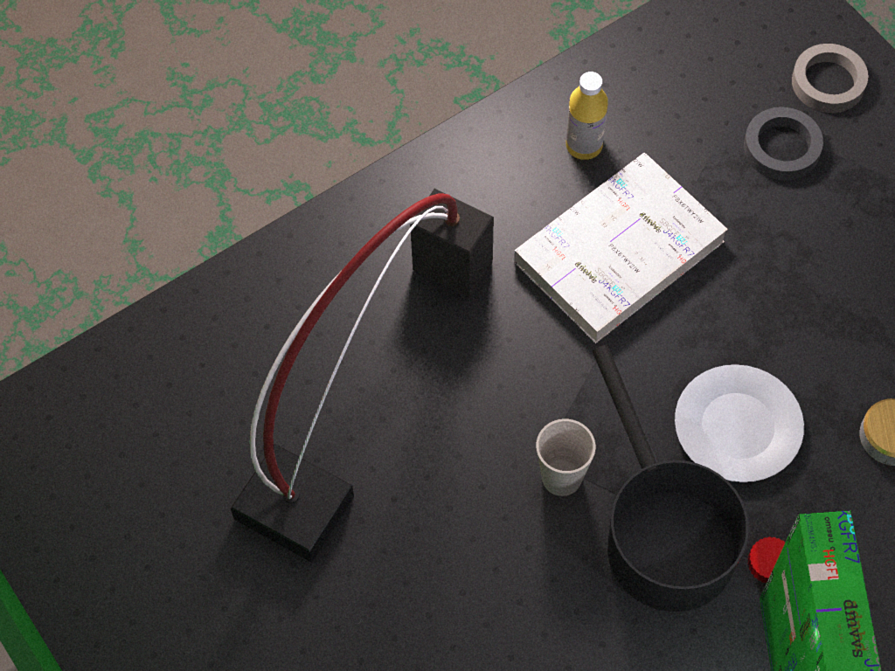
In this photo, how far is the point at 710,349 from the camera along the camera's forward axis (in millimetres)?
2364

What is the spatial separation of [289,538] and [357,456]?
6.32 inches

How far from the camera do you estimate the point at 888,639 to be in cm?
217.5

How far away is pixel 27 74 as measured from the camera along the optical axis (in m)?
3.71

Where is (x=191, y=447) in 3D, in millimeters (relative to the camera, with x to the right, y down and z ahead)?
(-339, 149, 2306)

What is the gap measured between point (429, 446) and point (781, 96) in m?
0.76

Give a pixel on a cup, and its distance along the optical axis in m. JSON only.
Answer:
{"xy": [565, 455], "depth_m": 2.276}

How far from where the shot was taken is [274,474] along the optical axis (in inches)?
84.64

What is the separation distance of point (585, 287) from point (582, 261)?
0.04 m

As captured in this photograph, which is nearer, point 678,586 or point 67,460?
point 678,586

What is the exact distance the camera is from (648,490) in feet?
7.38

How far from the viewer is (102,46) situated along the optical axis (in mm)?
3744

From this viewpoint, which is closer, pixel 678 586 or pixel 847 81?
pixel 678 586

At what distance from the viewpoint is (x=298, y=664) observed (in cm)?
216.9

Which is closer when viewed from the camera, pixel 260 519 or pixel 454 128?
pixel 260 519

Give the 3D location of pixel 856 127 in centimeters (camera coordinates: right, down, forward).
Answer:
(59.6, -30.2, 252.8)

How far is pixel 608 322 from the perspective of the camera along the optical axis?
2345 millimetres

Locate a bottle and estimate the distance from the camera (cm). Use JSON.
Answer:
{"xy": [586, 118], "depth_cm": 241.5}

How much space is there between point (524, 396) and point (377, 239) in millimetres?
410
